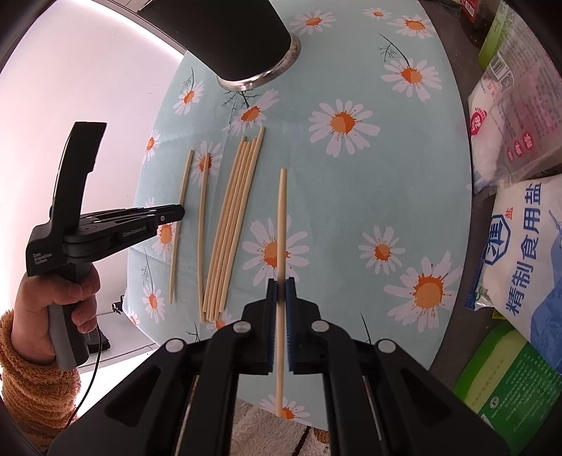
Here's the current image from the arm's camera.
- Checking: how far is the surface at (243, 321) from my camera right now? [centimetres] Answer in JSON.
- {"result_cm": 7.9}
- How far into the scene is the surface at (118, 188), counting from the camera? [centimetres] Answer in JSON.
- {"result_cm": 108.6}
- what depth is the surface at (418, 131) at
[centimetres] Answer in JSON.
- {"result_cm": 14.1}
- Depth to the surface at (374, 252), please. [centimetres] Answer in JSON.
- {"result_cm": 15.8}
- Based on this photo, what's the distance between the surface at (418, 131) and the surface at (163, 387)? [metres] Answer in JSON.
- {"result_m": 0.224}
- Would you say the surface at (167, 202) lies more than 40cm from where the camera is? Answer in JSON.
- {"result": false}
